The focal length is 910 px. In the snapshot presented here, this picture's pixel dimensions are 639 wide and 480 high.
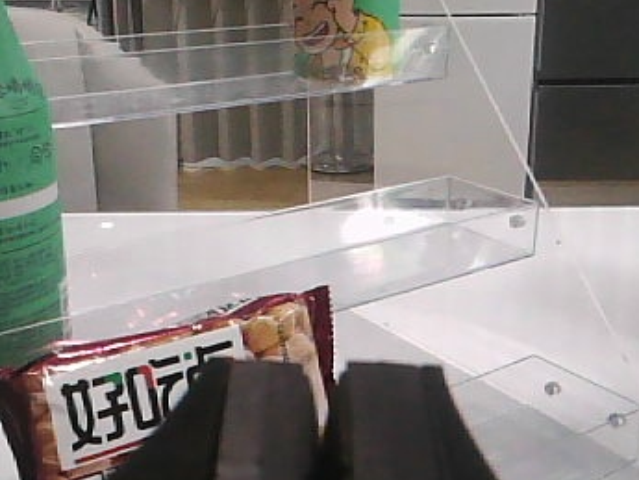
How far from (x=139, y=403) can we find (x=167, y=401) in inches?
0.44

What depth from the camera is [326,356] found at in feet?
1.28

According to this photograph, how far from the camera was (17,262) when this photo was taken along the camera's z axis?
35.1 cm

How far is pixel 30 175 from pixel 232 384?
0.27 m

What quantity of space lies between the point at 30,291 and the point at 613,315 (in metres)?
0.46

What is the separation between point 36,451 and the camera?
324mm

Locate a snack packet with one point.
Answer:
(162,397)

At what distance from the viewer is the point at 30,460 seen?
32.5 cm

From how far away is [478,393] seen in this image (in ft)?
1.85

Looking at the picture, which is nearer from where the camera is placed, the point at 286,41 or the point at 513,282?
the point at 286,41

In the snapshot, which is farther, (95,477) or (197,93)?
(197,93)

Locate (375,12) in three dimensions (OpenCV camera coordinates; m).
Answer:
(0.031, -0.127, 0.505)

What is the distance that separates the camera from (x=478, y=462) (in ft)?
0.31

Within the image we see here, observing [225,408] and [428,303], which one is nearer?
[225,408]

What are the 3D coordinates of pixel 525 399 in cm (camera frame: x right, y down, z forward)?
(12.6, 9.7, 55.7)

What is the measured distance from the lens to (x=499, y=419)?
537 mm

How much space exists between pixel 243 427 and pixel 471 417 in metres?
0.46

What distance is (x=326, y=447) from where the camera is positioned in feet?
0.32
